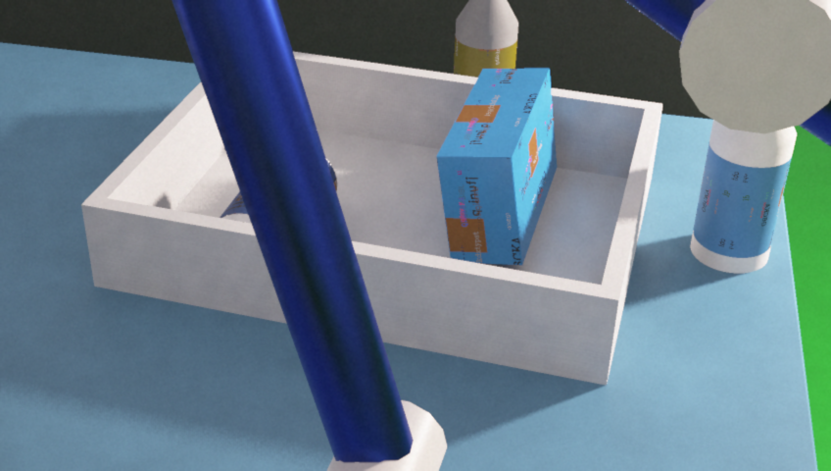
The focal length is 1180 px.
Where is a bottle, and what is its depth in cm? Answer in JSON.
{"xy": [741, 197], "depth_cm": 91.2}
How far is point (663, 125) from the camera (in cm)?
115.9
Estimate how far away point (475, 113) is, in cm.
95.5
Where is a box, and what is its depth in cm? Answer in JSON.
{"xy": [498, 166], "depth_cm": 88.8}
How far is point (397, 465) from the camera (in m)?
0.57
